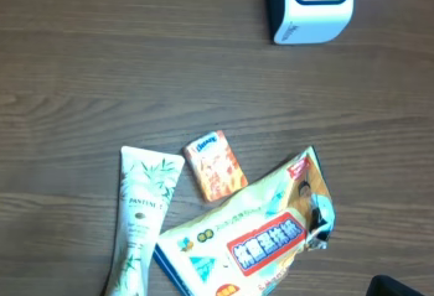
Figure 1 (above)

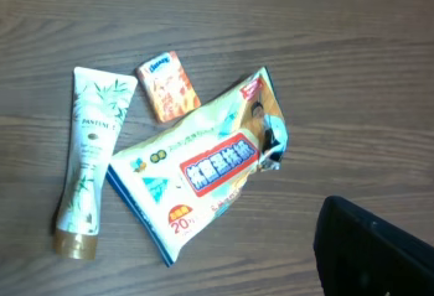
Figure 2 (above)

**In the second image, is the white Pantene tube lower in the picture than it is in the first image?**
No.

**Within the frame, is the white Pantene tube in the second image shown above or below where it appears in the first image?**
Above.

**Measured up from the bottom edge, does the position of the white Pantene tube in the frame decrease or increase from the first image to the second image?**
Increase.

